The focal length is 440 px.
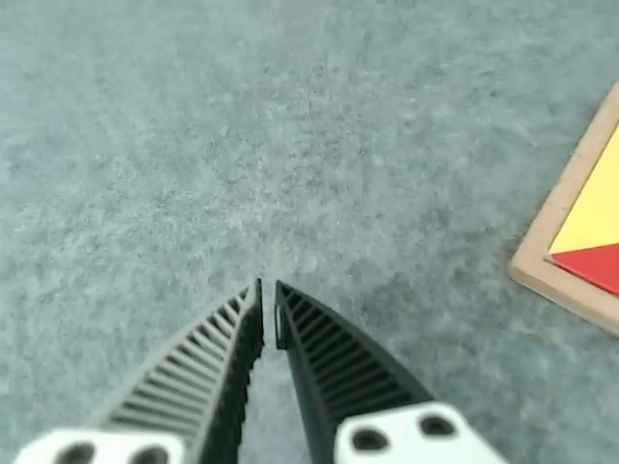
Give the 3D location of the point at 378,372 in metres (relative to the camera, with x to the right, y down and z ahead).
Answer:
(0.015, 0.029, 0.092)

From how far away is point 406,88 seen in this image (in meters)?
0.242

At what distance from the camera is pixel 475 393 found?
16.5 cm

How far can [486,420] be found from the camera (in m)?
0.160

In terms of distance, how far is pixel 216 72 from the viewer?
0.264 m

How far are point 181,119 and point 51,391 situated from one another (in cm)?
15.0

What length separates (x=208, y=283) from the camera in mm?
199

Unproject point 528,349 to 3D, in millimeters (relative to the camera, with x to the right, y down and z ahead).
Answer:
(86, 45, 171)

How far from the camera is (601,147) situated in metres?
0.204

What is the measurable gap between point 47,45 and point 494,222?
0.303 metres

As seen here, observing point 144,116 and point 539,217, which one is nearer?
point 539,217

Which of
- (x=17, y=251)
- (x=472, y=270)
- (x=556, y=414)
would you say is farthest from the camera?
(x=17, y=251)

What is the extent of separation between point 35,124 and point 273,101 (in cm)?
14.3

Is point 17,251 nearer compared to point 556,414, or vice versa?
point 556,414

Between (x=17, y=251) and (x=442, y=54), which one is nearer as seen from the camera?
(x=17, y=251)

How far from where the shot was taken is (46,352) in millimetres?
191

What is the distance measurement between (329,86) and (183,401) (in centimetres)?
20.6

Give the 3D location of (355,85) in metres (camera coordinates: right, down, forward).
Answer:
(0.027, -0.083, 0.247)

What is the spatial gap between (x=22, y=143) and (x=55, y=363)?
0.138 m

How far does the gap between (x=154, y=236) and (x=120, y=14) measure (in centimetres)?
18.4

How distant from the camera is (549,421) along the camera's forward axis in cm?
15.8

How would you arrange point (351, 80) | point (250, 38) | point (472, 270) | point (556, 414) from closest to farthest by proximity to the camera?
point (556, 414) → point (472, 270) → point (351, 80) → point (250, 38)

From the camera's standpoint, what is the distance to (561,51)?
0.242 meters
